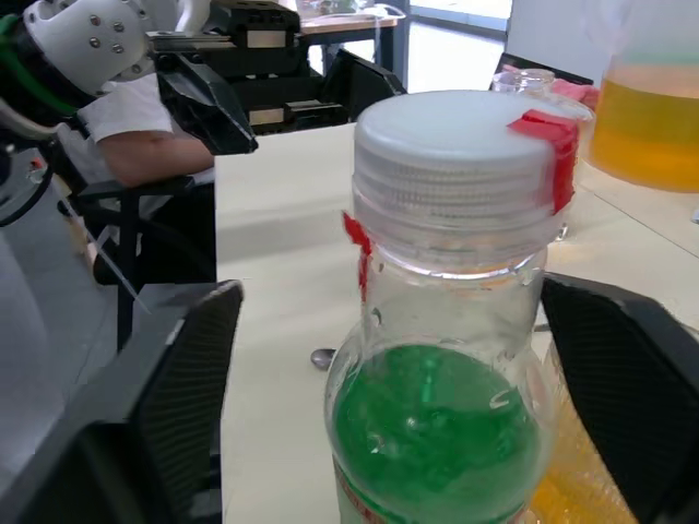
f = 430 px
Q1. Which way, up or down in the image, would the bottle have to slide to end up at the cap seen at [452, 188]?
A1. up

Q2. At a 0.02 m opening, is the cap seen at [452, 188] too wide for the gripper fingers? Answer yes or no.
A2. yes

